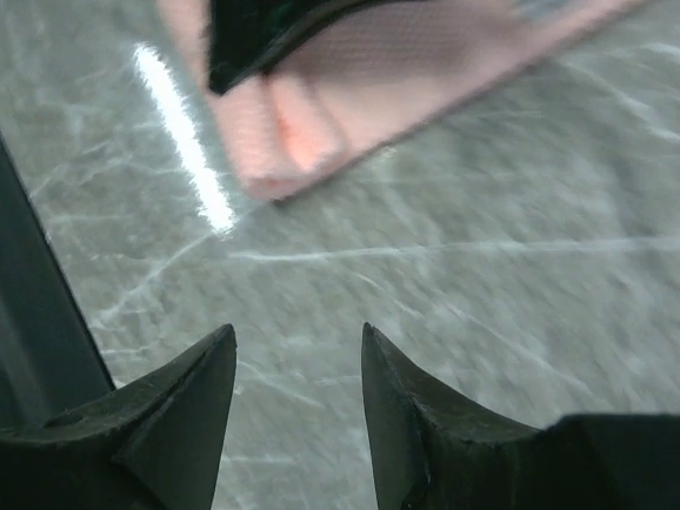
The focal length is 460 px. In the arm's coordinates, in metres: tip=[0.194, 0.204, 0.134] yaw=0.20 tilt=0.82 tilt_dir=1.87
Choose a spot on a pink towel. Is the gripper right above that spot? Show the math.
Pink towel: pixel (391, 65)
Spot straight below the gripper: (328, 297)
Error right in the image ≈ 0.035 m
Error up in the image ≈ 0.133 m
Image right, in the arm's axes = (cos(yaw), sin(yaw)) = (cos(0.20), sin(0.20)) = (0.980, 0.199)
Image up, in the arm's axes = (-sin(yaw), cos(yaw)) = (-0.199, 0.980)
Move = error right × image right + error up × image up = 0.035 × (0.980, 0.199) + 0.133 × (-0.199, 0.980) = (0.008, 0.137) m
Target = tip + move = (0.194, 0.204) + (0.008, 0.137) = (0.202, 0.341) m
Length of the move = √(0.008² + 0.137²) = 0.137 m
Lined up (within 0.02 m)? 0.137 ≥ 0.02, so no
